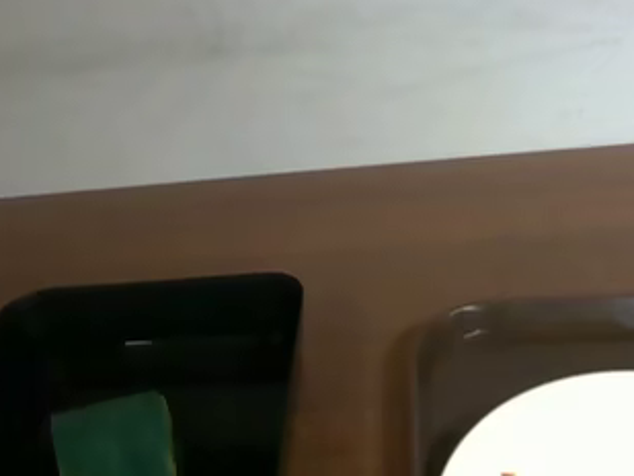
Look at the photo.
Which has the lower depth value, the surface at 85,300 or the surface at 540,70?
The surface at 85,300 is nearer.
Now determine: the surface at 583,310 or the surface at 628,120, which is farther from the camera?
The surface at 628,120 is deeper.
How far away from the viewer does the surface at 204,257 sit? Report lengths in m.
Depth: 0.51 m.
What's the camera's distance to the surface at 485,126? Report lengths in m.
Estimated at 0.60 m.
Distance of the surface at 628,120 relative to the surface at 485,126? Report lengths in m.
Somewhere around 0.12 m.
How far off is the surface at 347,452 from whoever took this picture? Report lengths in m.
Around 0.32 m.
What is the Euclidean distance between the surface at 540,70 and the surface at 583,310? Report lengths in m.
My estimate is 0.27 m.
